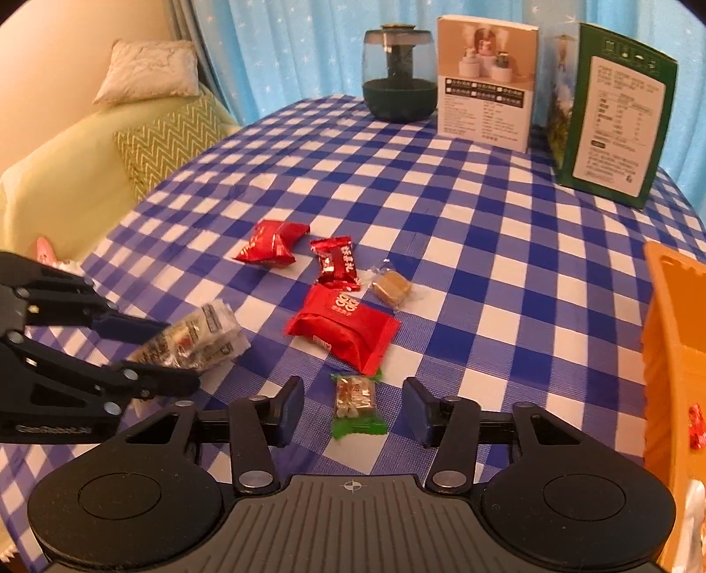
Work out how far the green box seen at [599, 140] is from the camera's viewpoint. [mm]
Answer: It's 247 mm away.
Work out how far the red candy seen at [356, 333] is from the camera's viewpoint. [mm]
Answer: It's 194 mm away.
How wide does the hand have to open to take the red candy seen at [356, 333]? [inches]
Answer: It measures about 1.4 in.
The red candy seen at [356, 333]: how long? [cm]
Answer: I'd say 5.8 cm.
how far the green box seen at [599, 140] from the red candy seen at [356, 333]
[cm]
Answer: I'd say 33.0 cm.
